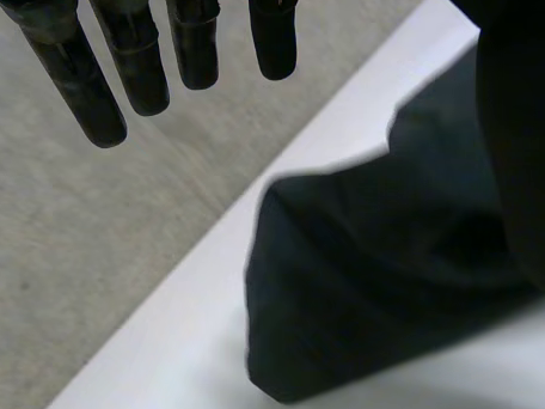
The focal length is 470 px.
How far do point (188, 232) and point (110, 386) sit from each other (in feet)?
0.687

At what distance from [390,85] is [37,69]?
36.8cm

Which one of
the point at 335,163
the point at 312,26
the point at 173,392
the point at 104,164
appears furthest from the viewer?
the point at 312,26

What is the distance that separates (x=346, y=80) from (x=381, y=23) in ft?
0.419

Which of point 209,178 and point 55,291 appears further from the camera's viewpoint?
point 209,178

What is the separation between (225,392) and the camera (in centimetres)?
26.1

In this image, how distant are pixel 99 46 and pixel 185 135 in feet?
0.426

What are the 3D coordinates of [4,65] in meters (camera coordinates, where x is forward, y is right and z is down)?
(0.471, -0.262, -0.135)

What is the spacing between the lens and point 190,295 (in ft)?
1.397

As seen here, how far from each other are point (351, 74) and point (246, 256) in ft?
1.313

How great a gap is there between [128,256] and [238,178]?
0.165 meters

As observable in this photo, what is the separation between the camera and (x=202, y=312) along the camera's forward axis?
1.234ft

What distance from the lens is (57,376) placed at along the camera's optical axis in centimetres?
46.8

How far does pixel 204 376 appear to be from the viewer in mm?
291

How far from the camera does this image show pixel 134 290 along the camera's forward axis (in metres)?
0.516

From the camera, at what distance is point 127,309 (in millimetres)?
509

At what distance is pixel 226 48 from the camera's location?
599mm

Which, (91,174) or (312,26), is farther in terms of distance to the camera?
(312,26)

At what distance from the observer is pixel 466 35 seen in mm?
477

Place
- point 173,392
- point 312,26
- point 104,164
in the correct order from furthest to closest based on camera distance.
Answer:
point 312,26, point 104,164, point 173,392

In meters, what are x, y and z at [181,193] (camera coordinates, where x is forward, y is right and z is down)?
(0.554, -0.107, -0.013)

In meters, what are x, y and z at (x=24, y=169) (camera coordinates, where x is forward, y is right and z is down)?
(0.471, -0.246, -0.034)
